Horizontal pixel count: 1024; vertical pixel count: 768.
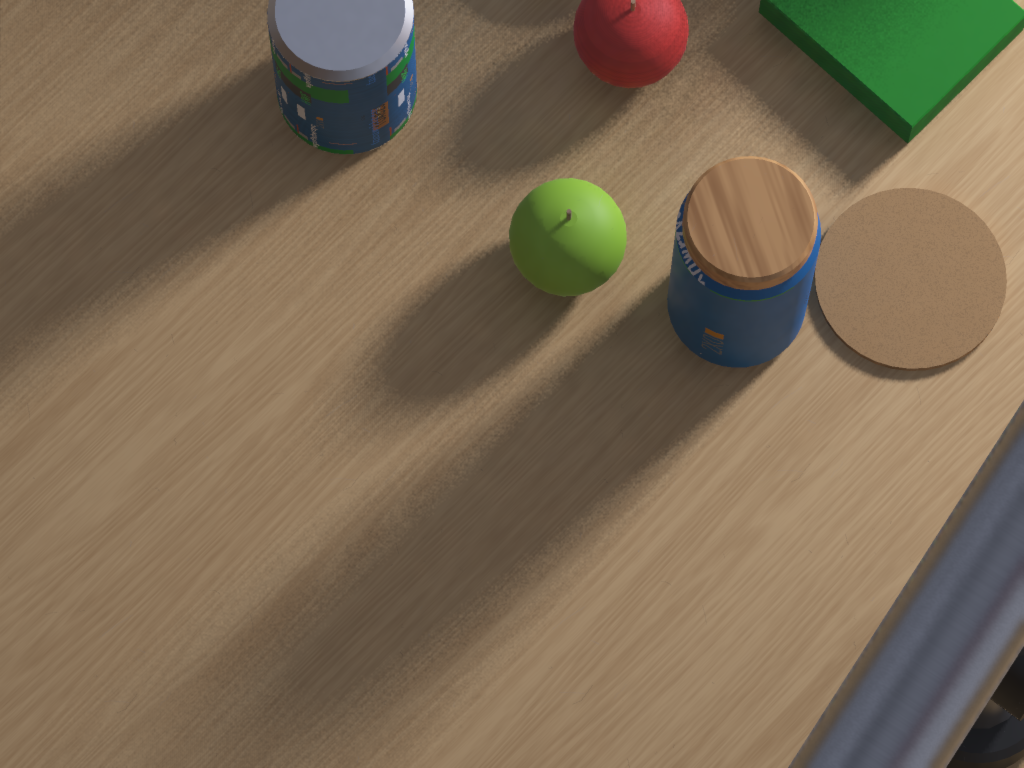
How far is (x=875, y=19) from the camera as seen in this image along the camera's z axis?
220.1cm

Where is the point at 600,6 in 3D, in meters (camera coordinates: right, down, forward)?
(0.046, -0.196, 2.172)

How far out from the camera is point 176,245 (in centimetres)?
218.5

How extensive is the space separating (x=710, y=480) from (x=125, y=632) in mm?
309

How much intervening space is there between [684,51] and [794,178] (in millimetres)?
162

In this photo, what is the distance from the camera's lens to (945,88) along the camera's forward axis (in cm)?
218.9

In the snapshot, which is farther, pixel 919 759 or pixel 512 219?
pixel 512 219

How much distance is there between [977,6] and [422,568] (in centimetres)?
41.9

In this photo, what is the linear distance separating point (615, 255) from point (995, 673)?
72.8cm

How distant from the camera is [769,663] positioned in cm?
211.7

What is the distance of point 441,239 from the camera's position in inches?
86.10

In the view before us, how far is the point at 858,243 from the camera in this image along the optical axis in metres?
2.18

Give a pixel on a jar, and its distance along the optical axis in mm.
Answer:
(743, 261), 2044 mm

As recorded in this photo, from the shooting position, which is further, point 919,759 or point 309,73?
point 309,73

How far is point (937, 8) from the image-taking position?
2.20 metres

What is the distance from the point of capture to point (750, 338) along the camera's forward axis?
2115mm

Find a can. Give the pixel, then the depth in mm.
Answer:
[344, 70], 2098 mm

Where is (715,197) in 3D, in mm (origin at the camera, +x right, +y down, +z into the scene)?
(100, -92, 2055)
